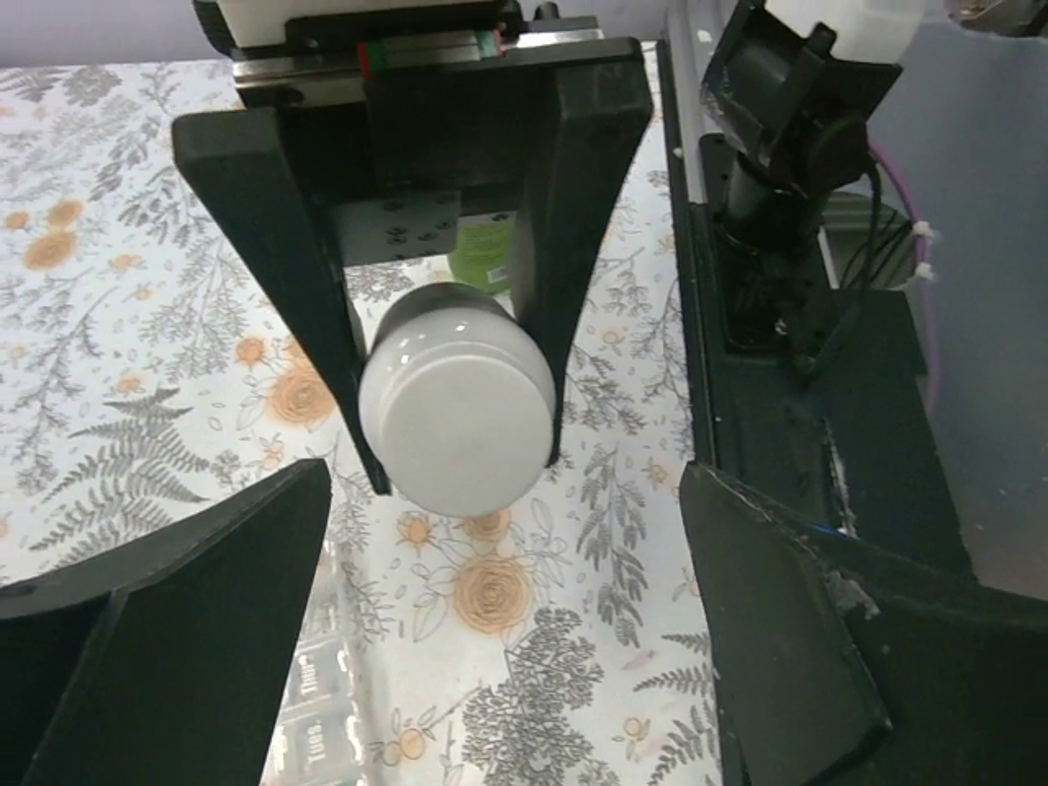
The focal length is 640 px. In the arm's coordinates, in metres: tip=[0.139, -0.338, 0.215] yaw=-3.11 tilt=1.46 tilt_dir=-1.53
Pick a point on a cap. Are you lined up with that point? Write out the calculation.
Cap: at (460, 415)
Spot straight below the gripper: (505, 476)
Offset right in the picture ≈ -0.008 m
Offset up in the picture ≈ 0.006 m
Picture right, in the arm's axes = (cos(yaw), sin(yaw)) = (cos(-3.11), sin(-3.11)) = (-1.000, -0.032)
Picture up, in the arm's axes = (-sin(yaw), cos(yaw)) = (0.032, -1.000)
Move = offset right · picture right + offset up · picture up = -0.008 · (-1.000, -0.032) + 0.006 · (0.032, -1.000) = (0.008, -0.006) m
Target = tip + move = (0.139, -0.338) + (0.008, -0.006) = (0.147, -0.344) m
Length of the move = √(0.008² + (-0.006)²) = 0.010 m
Lined up (within 0.02 m)? 0.010 < 0.02, so yes
